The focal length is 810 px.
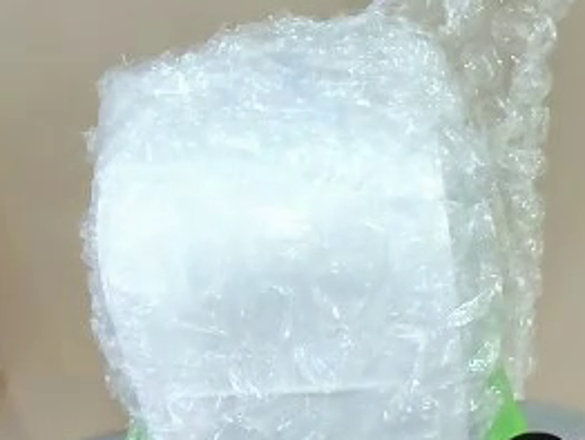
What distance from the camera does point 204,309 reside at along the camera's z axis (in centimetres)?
10.2

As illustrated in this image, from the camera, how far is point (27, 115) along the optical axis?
0.473m

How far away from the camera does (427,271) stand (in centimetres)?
9.7

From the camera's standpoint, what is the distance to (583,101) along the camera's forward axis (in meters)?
0.420

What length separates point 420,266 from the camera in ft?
0.318

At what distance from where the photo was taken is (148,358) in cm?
10.6

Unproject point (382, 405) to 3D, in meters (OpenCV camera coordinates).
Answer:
(0.012, 0.024, 0.104)

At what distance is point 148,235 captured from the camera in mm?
101

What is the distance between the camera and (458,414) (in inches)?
4.10

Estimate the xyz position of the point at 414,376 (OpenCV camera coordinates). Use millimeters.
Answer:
(15, 20, 102)

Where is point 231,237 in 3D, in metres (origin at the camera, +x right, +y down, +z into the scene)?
(-0.007, 0.002, 0.099)

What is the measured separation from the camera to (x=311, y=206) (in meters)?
0.096

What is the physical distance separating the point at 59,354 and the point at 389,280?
461 millimetres

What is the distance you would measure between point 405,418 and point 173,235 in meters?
0.038
